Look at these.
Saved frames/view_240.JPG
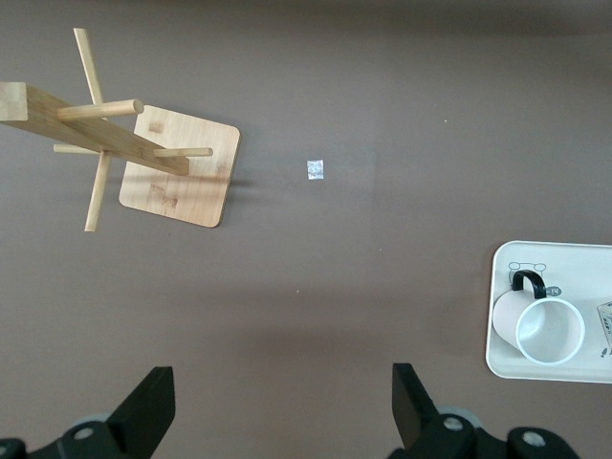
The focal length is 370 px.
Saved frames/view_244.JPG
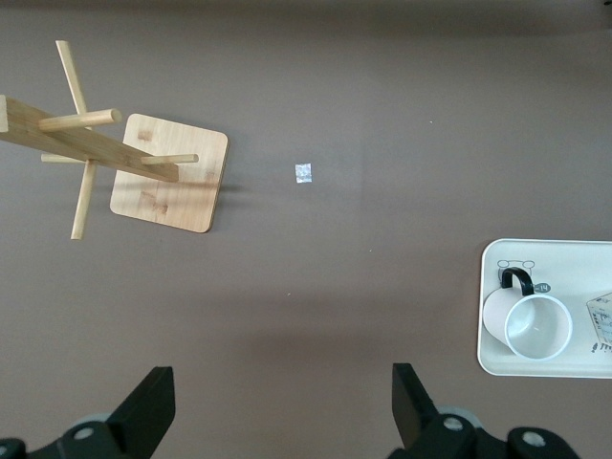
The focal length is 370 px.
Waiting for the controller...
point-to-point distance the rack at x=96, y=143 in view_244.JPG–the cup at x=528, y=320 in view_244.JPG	62.6 cm
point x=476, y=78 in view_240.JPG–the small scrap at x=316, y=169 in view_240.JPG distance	28.4 cm
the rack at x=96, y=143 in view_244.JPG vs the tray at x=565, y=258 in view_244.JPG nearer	the rack
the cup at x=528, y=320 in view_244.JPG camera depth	57.2 cm
